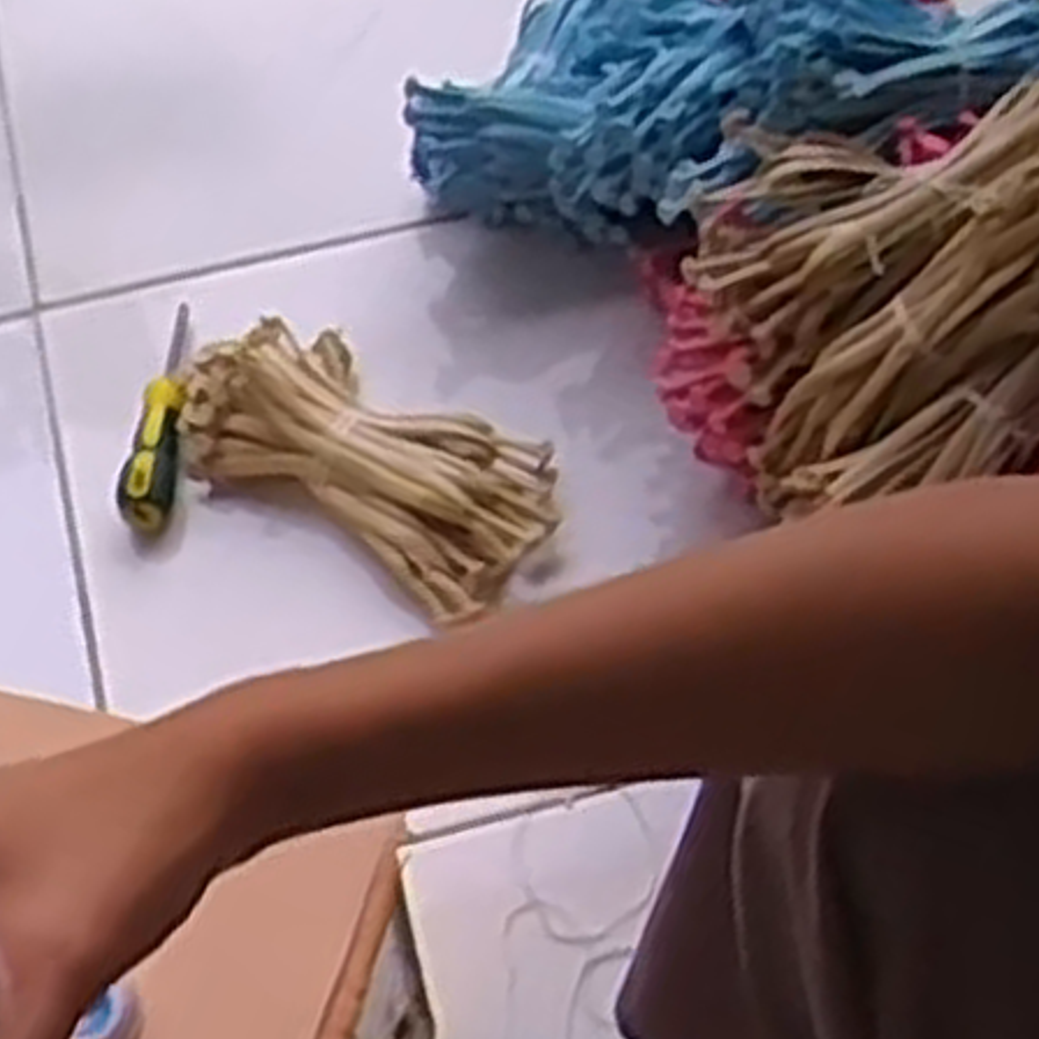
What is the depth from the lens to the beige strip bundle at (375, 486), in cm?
95.4
